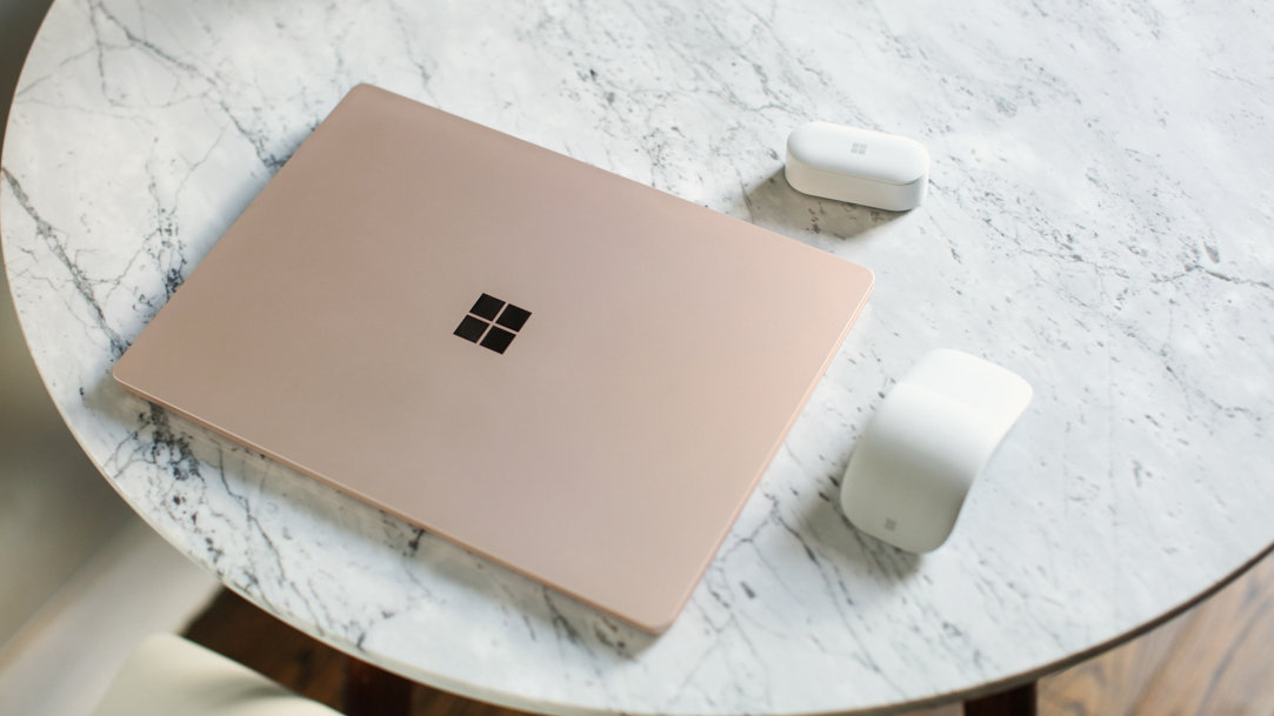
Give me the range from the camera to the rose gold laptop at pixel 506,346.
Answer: 72.7 centimeters.
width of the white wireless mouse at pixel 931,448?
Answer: 5.5 centimeters.
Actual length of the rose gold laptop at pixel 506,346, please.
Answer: 30.8 centimeters.
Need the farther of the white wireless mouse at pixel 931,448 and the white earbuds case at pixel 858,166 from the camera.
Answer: The white earbuds case.
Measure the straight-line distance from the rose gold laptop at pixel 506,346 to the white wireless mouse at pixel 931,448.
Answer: 21.2 centimeters.
